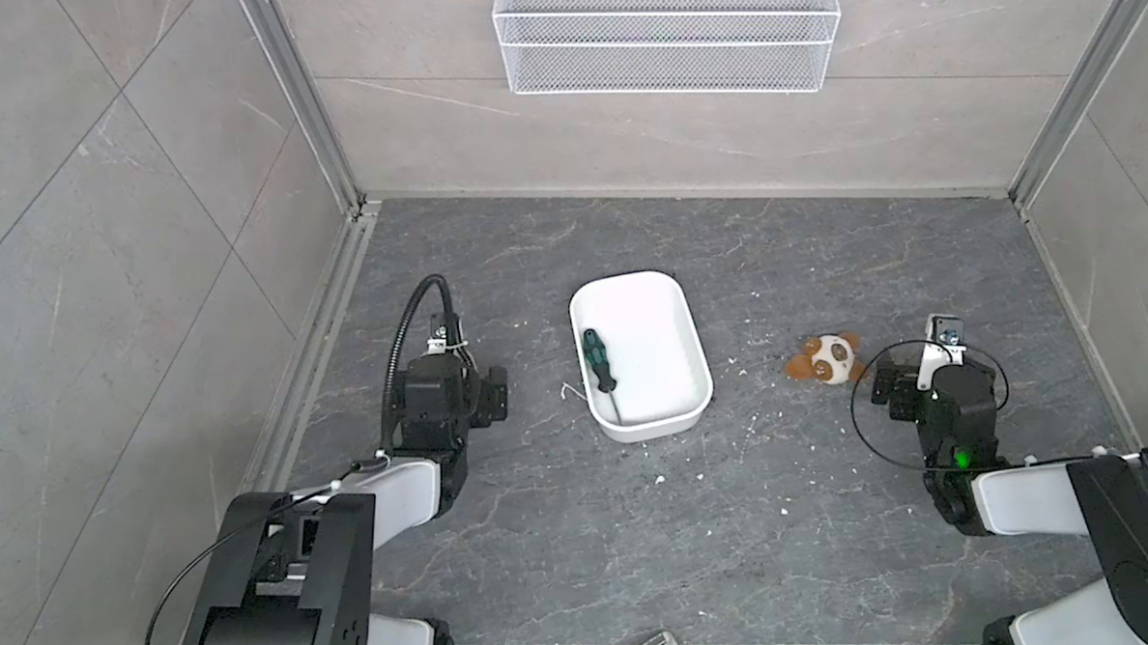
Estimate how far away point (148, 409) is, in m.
0.783
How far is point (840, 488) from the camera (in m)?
0.903
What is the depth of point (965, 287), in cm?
111.2
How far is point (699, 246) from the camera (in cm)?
115.6
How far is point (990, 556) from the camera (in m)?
0.850
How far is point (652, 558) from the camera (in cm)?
84.7
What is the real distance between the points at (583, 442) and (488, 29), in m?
0.546
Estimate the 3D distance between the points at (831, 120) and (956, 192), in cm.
30.1
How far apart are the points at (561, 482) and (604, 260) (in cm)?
37.2
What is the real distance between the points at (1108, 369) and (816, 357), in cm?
46.7
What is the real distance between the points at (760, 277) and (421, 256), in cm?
55.1
